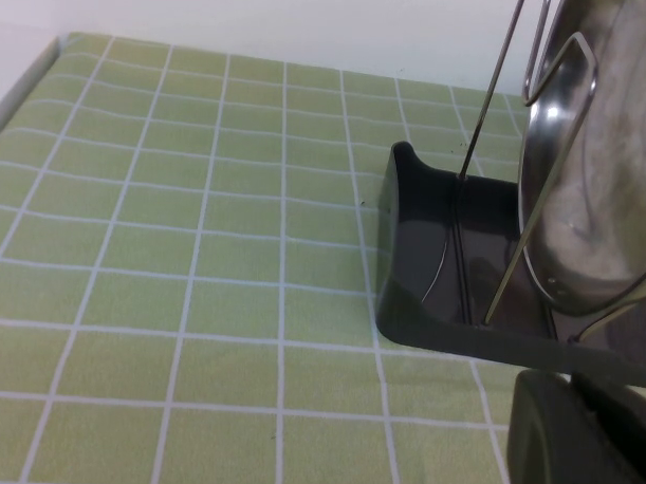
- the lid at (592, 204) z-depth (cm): 36.1
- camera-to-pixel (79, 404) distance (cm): 27.3
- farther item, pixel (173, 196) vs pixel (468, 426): pixel (173, 196)
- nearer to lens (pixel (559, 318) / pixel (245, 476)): pixel (245, 476)
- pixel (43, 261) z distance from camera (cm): 33.6
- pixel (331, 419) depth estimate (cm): 28.8
